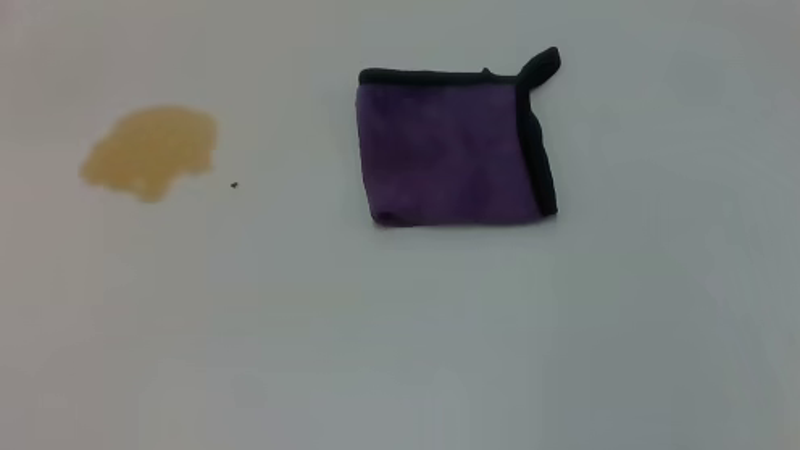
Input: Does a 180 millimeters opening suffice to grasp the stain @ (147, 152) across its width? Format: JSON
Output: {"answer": true}
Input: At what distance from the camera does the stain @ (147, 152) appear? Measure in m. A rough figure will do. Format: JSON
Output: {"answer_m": 0.61}
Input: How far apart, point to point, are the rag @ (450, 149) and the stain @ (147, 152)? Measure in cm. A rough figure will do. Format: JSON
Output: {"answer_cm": 19}
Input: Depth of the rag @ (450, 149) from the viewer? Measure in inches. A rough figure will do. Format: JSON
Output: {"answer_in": 23}
